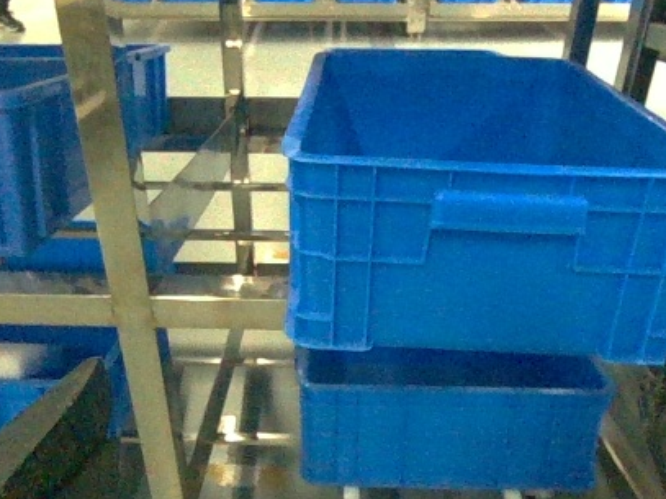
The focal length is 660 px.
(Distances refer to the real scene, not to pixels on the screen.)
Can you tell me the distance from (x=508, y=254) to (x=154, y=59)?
0.907 metres

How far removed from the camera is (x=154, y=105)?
1.211 meters

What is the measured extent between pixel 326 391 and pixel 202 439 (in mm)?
253

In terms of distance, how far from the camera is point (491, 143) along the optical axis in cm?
87.3

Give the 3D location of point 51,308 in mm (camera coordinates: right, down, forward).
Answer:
(-271, 57, 639)

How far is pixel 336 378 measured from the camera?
1.027 m

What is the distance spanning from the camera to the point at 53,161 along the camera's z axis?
0.711 metres

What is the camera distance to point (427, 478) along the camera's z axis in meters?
0.947

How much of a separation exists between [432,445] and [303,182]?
58.1 cm

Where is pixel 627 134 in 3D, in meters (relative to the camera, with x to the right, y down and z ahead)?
(0.281, -0.109, 0.624)

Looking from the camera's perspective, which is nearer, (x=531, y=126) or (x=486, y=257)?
(x=486, y=257)

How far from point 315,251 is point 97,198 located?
0.686 ft

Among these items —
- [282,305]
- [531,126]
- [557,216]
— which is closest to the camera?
[557,216]

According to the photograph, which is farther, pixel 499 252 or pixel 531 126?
pixel 531 126

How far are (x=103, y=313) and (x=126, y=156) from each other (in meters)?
0.176

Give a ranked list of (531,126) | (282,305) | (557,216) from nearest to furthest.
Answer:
(557,216) → (282,305) → (531,126)

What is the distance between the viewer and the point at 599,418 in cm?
89.8

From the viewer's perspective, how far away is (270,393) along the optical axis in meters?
1.315

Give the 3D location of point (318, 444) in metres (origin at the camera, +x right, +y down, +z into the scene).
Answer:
(-0.020, 0.271, 0.932)

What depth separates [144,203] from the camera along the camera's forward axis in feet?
1.972

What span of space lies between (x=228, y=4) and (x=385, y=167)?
0.849 m

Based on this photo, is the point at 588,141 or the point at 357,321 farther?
the point at 588,141

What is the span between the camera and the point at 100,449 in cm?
9.9
